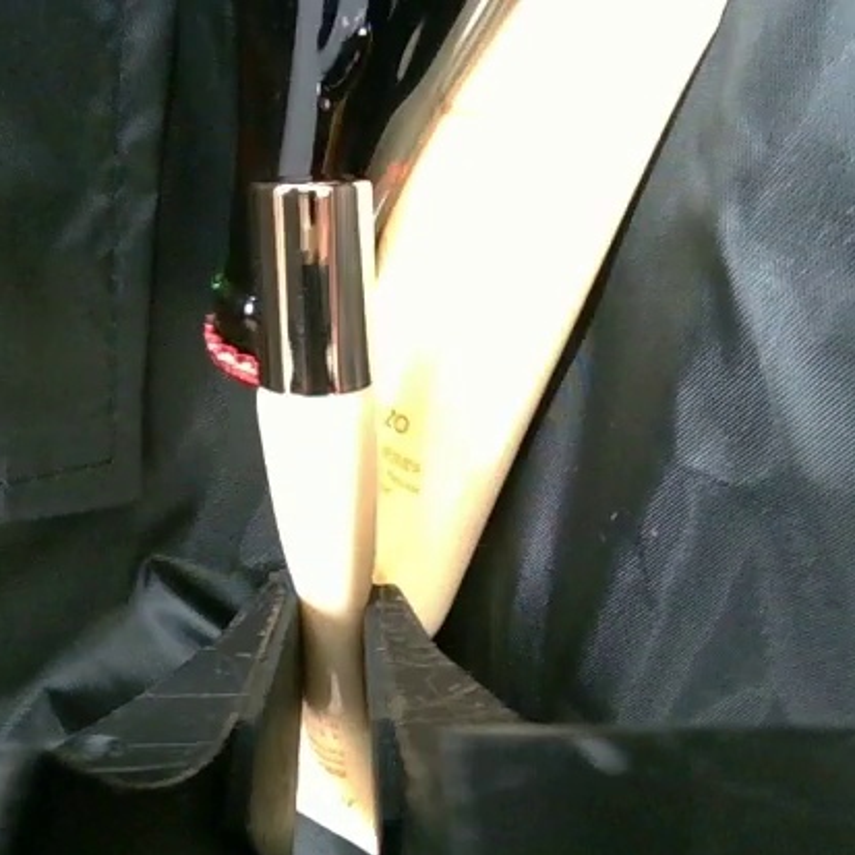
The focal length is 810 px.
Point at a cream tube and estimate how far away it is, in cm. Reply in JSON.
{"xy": [313, 228], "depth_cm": 10.3}
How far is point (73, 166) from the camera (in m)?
0.133
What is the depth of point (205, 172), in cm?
14.2
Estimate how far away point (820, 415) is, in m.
0.113
